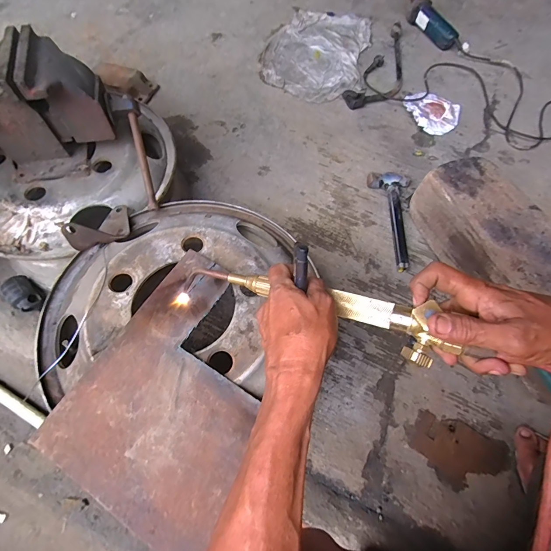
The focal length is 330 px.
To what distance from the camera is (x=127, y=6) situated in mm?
1318

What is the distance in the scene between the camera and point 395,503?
1.830ft

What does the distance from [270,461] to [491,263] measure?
0.604m

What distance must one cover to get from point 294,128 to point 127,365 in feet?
2.719

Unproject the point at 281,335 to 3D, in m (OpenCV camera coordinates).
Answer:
(0.005, 0.052, 0.285)

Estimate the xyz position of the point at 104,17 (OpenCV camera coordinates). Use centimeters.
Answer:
(-66.6, -100.4, 126.7)

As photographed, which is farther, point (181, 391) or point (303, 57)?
point (303, 57)

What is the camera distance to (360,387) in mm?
643

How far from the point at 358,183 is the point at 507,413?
2.024ft

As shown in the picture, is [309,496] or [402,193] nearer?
[309,496]

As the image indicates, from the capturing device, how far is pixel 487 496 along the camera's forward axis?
568mm

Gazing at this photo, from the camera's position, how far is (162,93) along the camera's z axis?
1.038 metres

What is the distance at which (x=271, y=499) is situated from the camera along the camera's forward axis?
213 millimetres

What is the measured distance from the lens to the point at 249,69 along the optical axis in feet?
3.632

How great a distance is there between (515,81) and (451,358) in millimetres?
1299

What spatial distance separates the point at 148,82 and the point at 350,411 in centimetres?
111.4

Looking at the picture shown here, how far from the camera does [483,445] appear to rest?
60.0cm

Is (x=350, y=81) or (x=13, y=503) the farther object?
(x=350, y=81)

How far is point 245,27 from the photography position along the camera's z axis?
124.6 cm

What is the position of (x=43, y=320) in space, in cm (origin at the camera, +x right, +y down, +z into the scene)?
(-35.8, 7.0, 50.3)

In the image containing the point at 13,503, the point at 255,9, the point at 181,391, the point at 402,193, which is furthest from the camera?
the point at 255,9

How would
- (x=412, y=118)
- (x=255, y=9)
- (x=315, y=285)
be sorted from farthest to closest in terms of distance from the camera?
(x=255, y=9) > (x=412, y=118) > (x=315, y=285)

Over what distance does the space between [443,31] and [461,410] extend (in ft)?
4.233
